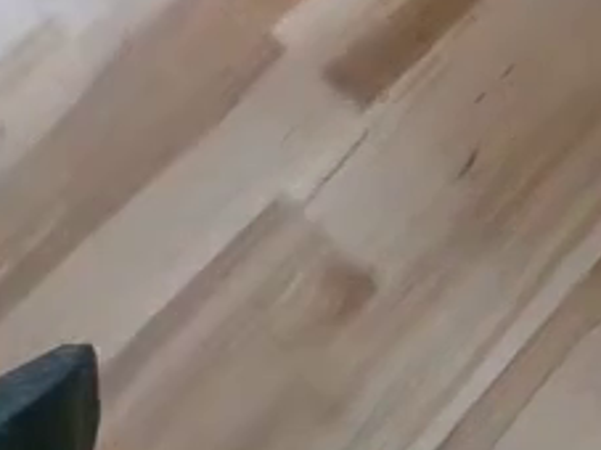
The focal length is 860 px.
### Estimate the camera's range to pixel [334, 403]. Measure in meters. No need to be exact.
0.26

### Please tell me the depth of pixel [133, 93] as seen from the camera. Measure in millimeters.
288

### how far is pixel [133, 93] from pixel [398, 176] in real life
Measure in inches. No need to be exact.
4

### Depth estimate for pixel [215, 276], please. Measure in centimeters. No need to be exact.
27

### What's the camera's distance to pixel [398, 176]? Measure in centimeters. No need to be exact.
28

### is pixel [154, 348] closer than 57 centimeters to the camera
yep

